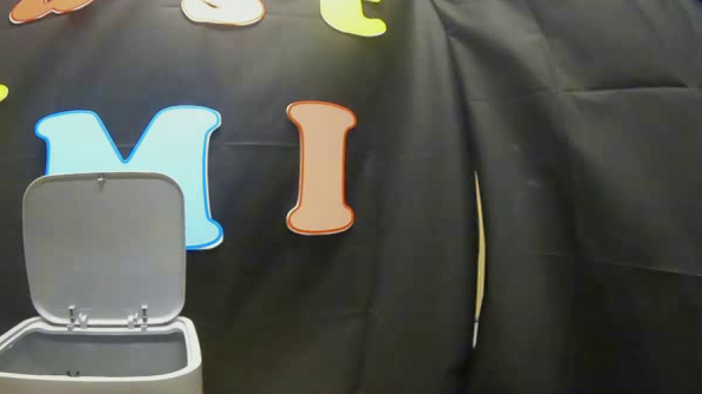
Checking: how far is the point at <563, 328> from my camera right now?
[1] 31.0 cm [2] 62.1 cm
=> 2
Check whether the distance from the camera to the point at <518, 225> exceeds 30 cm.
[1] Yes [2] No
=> 1
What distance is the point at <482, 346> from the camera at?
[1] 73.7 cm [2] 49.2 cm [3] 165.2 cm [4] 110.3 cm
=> 1
